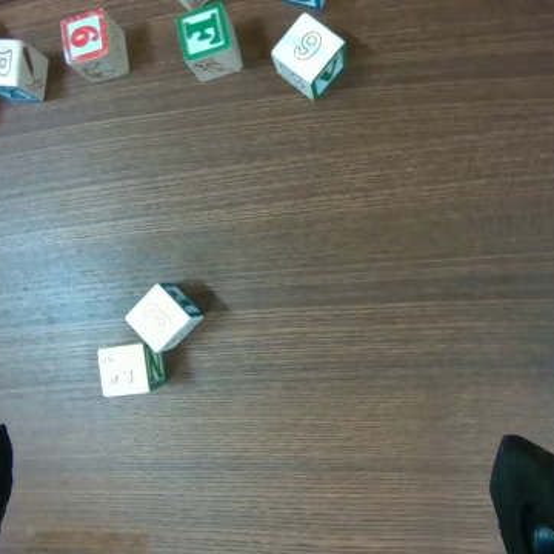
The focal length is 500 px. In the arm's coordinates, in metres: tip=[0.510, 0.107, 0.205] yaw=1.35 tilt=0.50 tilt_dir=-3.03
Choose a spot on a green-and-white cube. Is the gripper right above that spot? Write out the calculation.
Green-and-white cube: at (131, 367)
Where the gripper would land: (315, 349)
Gap right in the picture ≈ -0.106 m
Gap up in the picture ≈ -0.011 m
Picture right, in the arm's axes = (cos(yaw), sin(yaw)) = (cos(1.35), sin(1.35)) = (0.219, 0.976)
Picture up, in the arm's axes = (-sin(yaw), cos(yaw)) = (-0.976, 0.219)
Move = gap right × picture right + gap up × picture up = -0.106 × (0.219, 0.976) + (-0.011) × (-0.976, 0.219) = (-0.012, -0.106) m
Goal = tip + move = (0.510, 0.107) + (-0.012, -0.106) = (0.498, 0.001) m
Distance to move = √((-0.012)² + (-0.106)²) = 0.107 m
Lined up (within 0.02 m)? 0.107 ≥ 0.02, so no
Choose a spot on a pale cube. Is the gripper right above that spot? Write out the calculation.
Pale cube: at (94, 40)
Where the gripper would land: (315, 349)
Gap right in the picture ≈ -0.134 m
Gap up in the picture ≈ 0.189 m
Picture right, in the arm's axes = (cos(yaw), sin(yaw)) = (cos(1.35), sin(1.35)) = (0.219, 0.976)
Picture up, in the arm's axes = (-sin(yaw), cos(yaw)) = (-0.976, 0.219)
Move = gap right × picture right + gap up × picture up = -0.134 × (0.219, 0.976) + 0.189 × (-0.976, 0.219) = (-0.214, -0.089) m
Goal = tip + move = (0.510, 0.107) + (-0.214, -0.089) = (0.296, 0.018) m
Distance to move = √((-0.214)² + (-0.089)²) = 0.232 m
Lined up (within 0.02 m)? 0.232 ≥ 0.02, so no
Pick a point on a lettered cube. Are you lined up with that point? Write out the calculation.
Lettered cube: at (206, 36)
Where the gripper would land: (315, 349)
Gap right in the picture ≈ -0.061 m
Gap up in the picture ≈ 0.184 m
Picture right, in the arm's axes = (cos(yaw), sin(yaw)) = (cos(1.35), sin(1.35)) = (0.219, 0.976)
Picture up, in the arm's axes = (-sin(yaw), cos(yaw)) = (-0.976, 0.219)
Move = gap right × picture right + gap up × picture up = -0.061 × (0.219, 0.976) + 0.184 × (-0.976, 0.219) = (-0.193, -0.019) m
Goal = tip + move = (0.510, 0.107) + (-0.193, -0.019) = (0.317, 0.088) m
Distance to move = √((-0.193)² + (-0.019)²) = 0.194 m
Lined up (within 0.02 m)? 0.194 ≥ 0.02, so no
